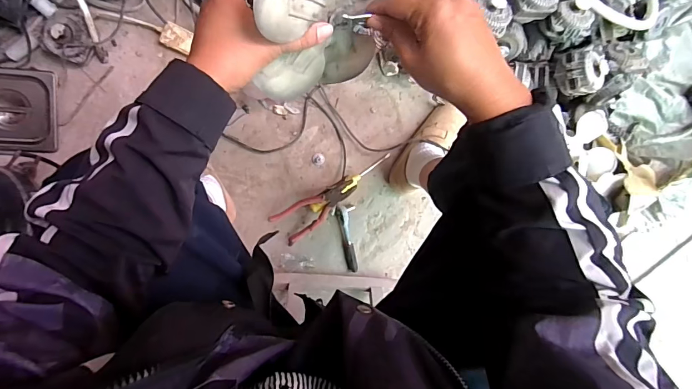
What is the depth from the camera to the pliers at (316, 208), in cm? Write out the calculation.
Edge pixels: (273, 222), (356, 176)
Actual span parallel to the image plane: about 20.3 cm
Span in pixels = sqrt((356 - 273)^2 + (222 - 176)^2) = 95 px
Focal length: about 390 px
Depth = focal length * actual span / span in pixels = 390 * 20.3 / 95 = 83.3 cm
